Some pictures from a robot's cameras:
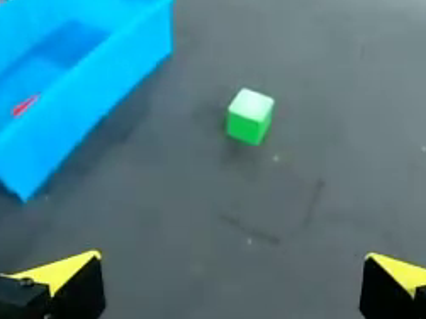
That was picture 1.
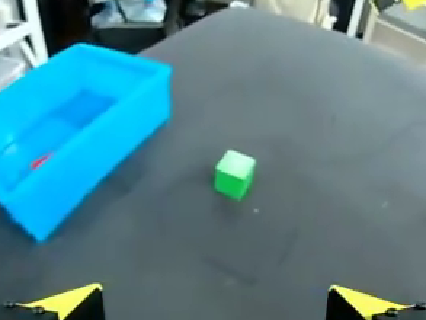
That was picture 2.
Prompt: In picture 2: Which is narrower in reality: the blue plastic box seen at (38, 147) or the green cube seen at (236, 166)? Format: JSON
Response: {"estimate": "green cube"}

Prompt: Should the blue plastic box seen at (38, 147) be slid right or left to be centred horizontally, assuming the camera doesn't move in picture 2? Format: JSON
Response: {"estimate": "right"}

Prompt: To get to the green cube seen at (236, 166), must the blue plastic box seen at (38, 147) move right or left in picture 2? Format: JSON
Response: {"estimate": "right"}

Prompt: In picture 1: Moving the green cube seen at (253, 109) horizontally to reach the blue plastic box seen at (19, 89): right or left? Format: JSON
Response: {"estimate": "left"}

